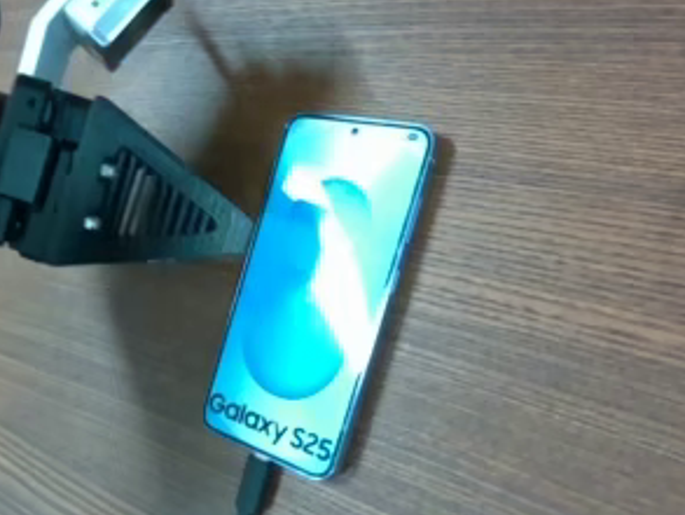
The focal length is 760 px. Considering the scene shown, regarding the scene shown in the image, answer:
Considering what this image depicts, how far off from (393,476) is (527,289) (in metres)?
0.086

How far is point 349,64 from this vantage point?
0.345 meters

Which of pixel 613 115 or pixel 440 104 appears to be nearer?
pixel 613 115

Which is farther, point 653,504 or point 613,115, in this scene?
point 613,115

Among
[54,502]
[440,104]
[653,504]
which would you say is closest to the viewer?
[653,504]

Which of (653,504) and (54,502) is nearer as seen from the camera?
(653,504)

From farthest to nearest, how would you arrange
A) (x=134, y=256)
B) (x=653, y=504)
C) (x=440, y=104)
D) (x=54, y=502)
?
(x=54, y=502)
(x=440, y=104)
(x=134, y=256)
(x=653, y=504)

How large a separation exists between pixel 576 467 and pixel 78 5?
249 millimetres

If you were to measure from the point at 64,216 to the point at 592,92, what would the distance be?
19.6cm

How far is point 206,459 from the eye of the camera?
33.7 centimetres

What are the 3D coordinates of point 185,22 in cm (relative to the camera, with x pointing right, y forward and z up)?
(-8.2, 39.2, 12.2)

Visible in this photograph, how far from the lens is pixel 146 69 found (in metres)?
0.399

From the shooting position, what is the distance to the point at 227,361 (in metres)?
0.333

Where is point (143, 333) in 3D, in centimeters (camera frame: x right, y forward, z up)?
(-9.9, 36.6, -3.8)

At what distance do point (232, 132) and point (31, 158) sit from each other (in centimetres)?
12.2

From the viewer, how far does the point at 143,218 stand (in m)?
0.285

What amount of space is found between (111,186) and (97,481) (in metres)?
0.167

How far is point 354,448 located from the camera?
309mm

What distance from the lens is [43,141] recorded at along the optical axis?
26.1 centimetres

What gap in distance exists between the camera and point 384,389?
0.309m

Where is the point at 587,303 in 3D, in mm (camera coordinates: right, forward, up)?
(82, 285, -16)

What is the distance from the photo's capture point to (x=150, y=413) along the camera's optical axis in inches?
13.97

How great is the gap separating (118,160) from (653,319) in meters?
0.193
